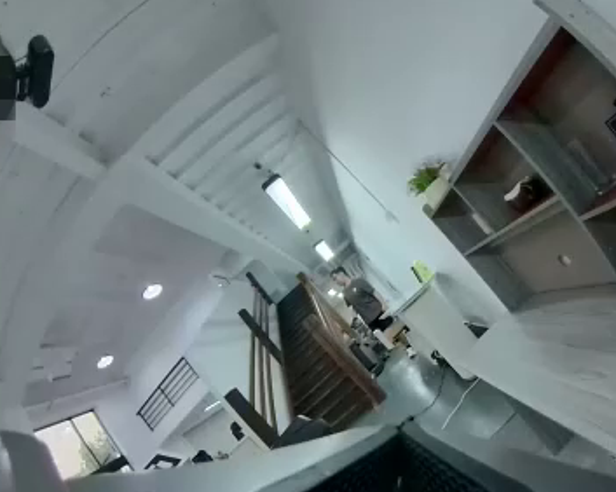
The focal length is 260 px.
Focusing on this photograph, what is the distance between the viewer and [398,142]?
47.46 inches

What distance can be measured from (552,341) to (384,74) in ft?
3.62

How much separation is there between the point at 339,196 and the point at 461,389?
8.475ft

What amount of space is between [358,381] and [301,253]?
111.52 inches

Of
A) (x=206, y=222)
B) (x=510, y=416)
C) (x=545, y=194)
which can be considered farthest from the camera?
(x=206, y=222)

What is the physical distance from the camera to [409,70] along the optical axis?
2.654ft

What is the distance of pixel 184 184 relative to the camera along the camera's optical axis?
2.30m

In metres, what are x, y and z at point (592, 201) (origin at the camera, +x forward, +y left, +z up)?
(0.342, -0.560, 0.131)

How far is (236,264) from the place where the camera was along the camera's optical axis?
208.29 inches

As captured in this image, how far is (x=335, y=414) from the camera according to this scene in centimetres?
278.7

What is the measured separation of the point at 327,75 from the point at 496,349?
156.4cm

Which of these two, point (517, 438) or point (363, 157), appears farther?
point (363, 157)

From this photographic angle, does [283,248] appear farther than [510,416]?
Yes

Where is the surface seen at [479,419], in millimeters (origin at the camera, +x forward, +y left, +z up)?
(983, -845, -914)

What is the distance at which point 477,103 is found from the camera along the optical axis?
62.9cm

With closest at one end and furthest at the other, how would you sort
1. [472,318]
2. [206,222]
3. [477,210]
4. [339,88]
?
[477,210] → [339,88] → [472,318] → [206,222]

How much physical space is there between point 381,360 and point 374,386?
3.694ft

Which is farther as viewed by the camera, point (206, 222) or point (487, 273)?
point (206, 222)

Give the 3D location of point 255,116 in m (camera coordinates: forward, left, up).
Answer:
(2.207, 0.459, 1.042)

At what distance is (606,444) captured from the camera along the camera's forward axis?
14.6 cm

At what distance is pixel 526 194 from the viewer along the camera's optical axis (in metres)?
0.52

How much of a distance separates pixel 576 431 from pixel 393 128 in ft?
4.20

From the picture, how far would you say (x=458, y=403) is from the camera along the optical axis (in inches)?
50.21
